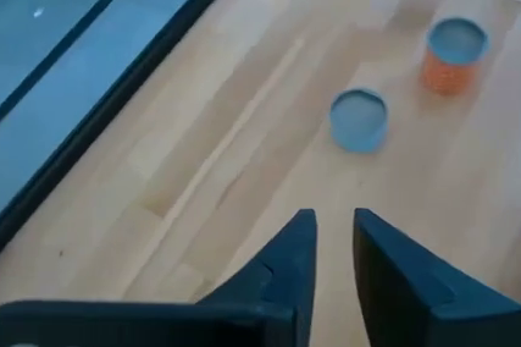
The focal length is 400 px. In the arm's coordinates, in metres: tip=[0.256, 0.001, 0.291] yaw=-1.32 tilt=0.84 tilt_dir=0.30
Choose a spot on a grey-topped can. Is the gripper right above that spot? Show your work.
Grey-topped can: at (359, 122)
Going straight down, the gripper lands at: (323, 327)
Error right in the image ≈ 0.045 m
Error up in the image ≈ 0.205 m
Image right, in the arm's axes = (cos(yaw), sin(yaw)) = (cos(-1.32), sin(-1.32)) = (0.248, -0.969)
Image up, in the arm's axes = (-sin(yaw), cos(yaw)) = (0.969, 0.248)
Move = error right · image right + error up · image up = 0.045 · (0.248, -0.969) + 0.205 · (0.969, 0.248) = (0.210, 0.007) m
Target = tip + move = (0.256, 0.001) + (0.210, 0.007) = (0.466, 0.008) m
Length of the move = √(0.210² + 0.007²) = 0.210 m
Lined up (within 0.02 m)? 0.210 ≥ 0.02, so no
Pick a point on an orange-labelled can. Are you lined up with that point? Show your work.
Orange-labelled can: at (453, 54)
Going straight down, the gripper lands at: (323, 327)
Error right in the image ≈ 0.148 m
Error up in the image ≈ 0.267 m
Image right, in the arm's axes = (cos(yaw), sin(yaw)) = (cos(-1.32), sin(-1.32)) = (0.248, -0.969)
Image up, in the arm's axes = (-sin(yaw), cos(yaw)) = (0.969, 0.248)
Move = error right · image right + error up · image up = 0.148 · (0.248, -0.969) + 0.267 · (0.969, 0.248) = (0.295, -0.077) m
Target = tip + move = (0.256, 0.001) + (0.295, -0.077) = (0.551, -0.076) m
Length of the move = √(0.295² + (-0.077)²) = 0.305 m
Lined up (within 0.02 m)? 0.305 ≥ 0.02, so no
